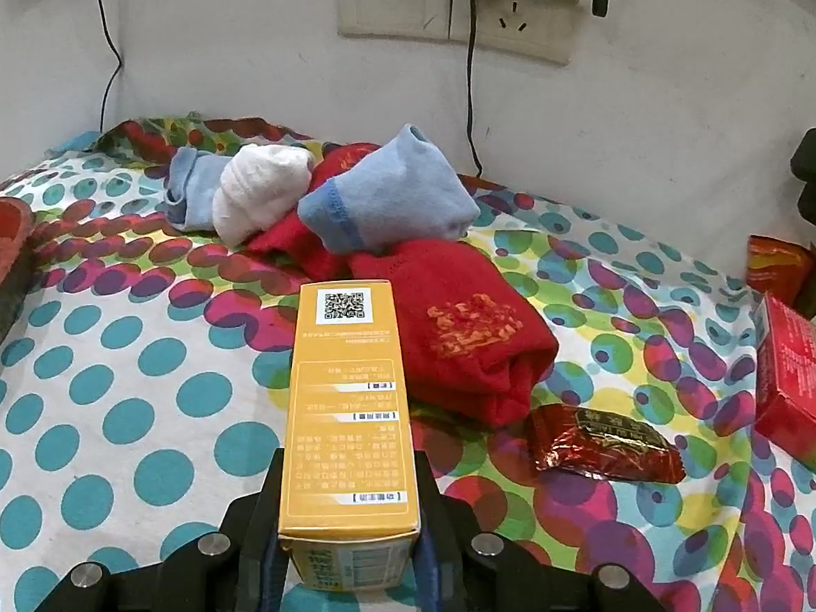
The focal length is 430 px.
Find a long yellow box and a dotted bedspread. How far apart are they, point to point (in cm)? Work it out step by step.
Long yellow box: at (348, 410), depth ≈ 10.3 cm
Dotted bedspread: at (87, 438), depth ≈ 15.6 cm
Difference across the image ≈ 11.4 cm
Depth difference = 15.6 − 10.3 = 5.3 cm
Distance = √(difference across the image² + depth difference²) = √(11.4² + 5.3²) = 12.6 cm
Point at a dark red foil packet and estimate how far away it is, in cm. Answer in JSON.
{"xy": [603, 445], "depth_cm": 13.4}
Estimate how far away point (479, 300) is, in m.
0.150
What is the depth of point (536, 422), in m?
0.154
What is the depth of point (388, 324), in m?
0.124
